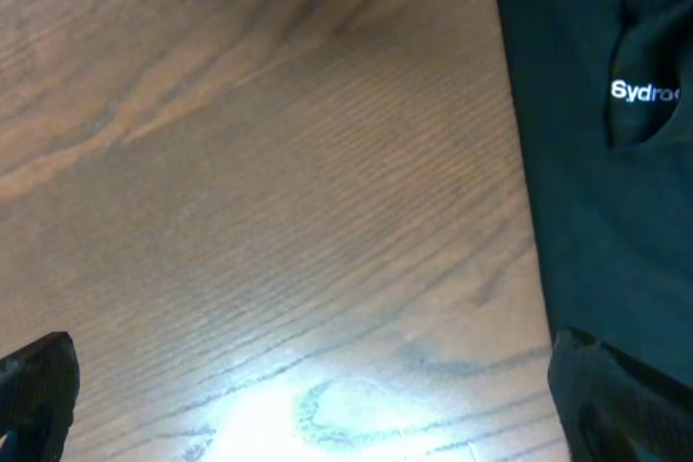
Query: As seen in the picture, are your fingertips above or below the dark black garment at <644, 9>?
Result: below
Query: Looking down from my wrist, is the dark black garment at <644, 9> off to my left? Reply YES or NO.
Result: NO
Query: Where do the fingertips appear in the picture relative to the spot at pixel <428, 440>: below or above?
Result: above
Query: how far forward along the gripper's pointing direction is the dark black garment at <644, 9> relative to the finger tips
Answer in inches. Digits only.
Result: 8.1
